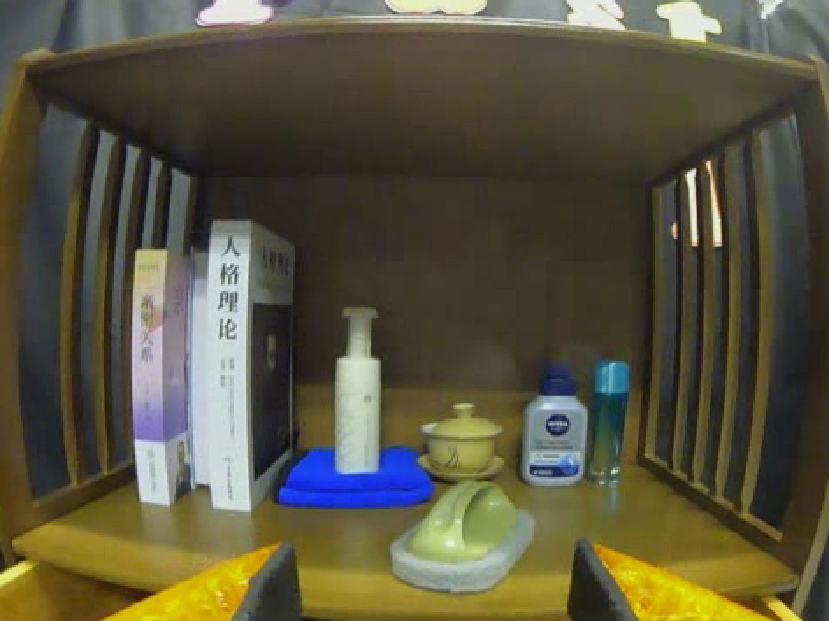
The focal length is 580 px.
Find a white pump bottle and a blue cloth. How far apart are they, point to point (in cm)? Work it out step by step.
White pump bottle: pixel (357, 406), depth ≈ 52.8 cm
Blue cloth: pixel (318, 490), depth ≈ 46.4 cm
Offset across the image ≈ 7.9 cm
Depth offset = 52.8 − 46.4 = 6.4 cm
Straight-line distance = √(offset across the image² + depth offset²) = √(7.9² + 6.4²) = 10.2 cm
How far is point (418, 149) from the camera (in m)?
0.530
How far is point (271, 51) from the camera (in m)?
0.315
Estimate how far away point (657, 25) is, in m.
1.340
